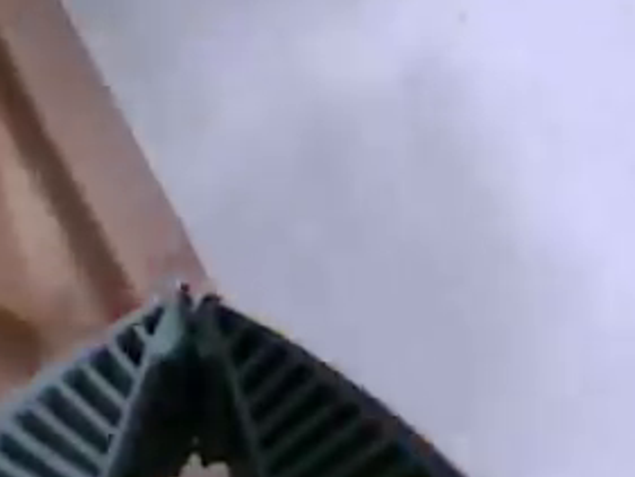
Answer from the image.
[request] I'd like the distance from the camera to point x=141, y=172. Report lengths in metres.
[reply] 0.135
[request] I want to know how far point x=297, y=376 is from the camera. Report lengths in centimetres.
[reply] 10.8
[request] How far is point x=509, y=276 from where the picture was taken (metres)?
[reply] 0.158
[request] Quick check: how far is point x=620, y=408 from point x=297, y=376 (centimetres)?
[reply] 7.2
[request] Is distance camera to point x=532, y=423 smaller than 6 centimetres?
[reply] no
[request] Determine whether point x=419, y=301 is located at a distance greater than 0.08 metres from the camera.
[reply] yes
